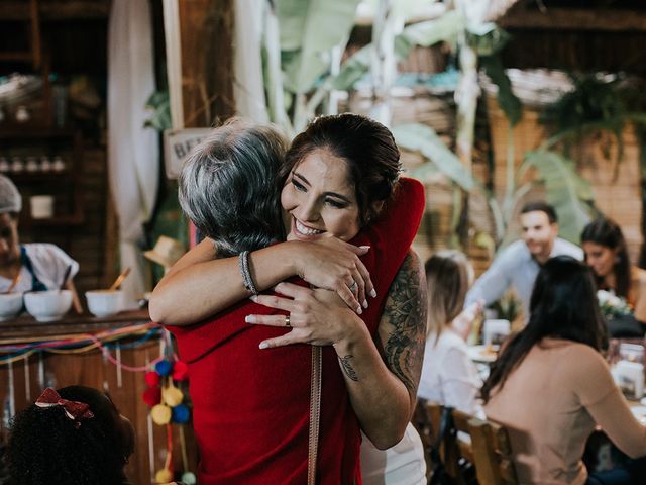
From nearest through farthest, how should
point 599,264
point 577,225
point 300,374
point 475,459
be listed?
point 300,374 < point 475,459 < point 599,264 < point 577,225

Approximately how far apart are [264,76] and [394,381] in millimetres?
3565

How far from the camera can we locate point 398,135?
218 inches

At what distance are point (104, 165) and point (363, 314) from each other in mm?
5218

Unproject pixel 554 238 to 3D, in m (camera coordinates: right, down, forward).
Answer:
(1.51, -0.02, 4.59)

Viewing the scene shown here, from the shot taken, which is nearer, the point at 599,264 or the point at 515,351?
the point at 515,351

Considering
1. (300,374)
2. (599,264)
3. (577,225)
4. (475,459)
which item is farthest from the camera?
(577,225)

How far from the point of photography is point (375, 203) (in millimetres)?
1542

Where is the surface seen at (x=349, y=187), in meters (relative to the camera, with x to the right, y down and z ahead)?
(0.06, -0.11, 1.45)

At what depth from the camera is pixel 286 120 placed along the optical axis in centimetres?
477

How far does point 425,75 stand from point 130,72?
2596mm

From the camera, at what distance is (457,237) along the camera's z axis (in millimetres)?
6156

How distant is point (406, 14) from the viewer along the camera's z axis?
5.33 metres

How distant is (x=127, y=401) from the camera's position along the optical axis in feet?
8.99

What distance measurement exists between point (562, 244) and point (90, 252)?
3.97 m

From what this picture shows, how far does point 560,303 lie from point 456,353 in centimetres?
63

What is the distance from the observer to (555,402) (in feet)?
8.37

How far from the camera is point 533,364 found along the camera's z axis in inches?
103

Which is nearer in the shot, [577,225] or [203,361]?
[203,361]

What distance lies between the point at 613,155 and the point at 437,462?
4.68 metres

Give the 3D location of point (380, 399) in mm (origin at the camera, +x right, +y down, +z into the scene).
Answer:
(119, 327, 1464)

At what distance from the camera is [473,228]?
6.33m
